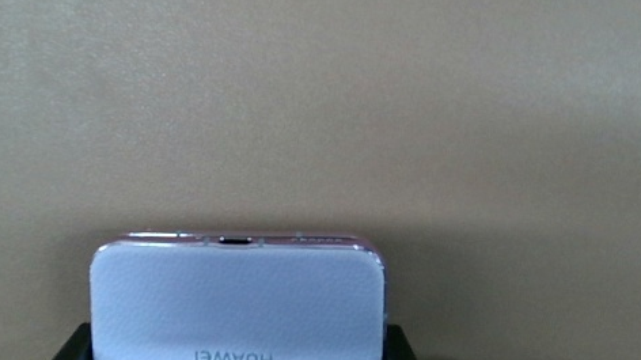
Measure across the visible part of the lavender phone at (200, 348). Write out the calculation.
Physical size: about 7.2 cm
Endpoints: (94, 348), (382, 348)
Size in the image = 382 - 94 = 288 px
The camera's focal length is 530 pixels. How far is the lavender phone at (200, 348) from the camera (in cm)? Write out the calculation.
Distance = focal length * physical size / size in the image = 530 * 7.2 / 288 = 13.2 cm
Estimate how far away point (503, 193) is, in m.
0.163
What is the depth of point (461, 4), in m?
0.162
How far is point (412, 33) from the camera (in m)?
0.160
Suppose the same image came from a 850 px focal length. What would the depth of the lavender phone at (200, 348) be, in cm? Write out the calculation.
Distance = focal length * physical size / size in the image = 850 * 7.2 / 288 = 21.2 cm
